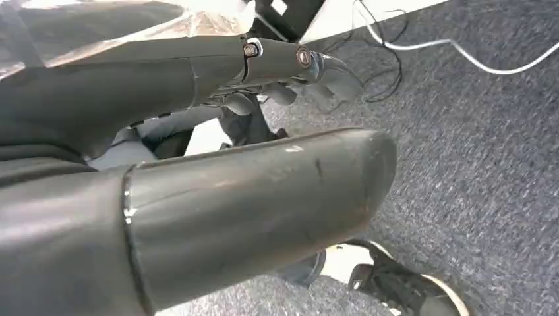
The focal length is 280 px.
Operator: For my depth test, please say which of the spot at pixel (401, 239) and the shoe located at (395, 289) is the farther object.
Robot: the spot at pixel (401, 239)
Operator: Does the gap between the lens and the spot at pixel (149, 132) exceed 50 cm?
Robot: yes
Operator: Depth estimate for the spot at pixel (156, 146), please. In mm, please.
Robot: 789 mm
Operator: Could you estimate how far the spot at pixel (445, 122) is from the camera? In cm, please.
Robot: 65.8 cm
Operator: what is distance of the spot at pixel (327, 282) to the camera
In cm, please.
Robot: 71.3 cm
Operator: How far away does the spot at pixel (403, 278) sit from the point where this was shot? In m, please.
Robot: 0.514 m
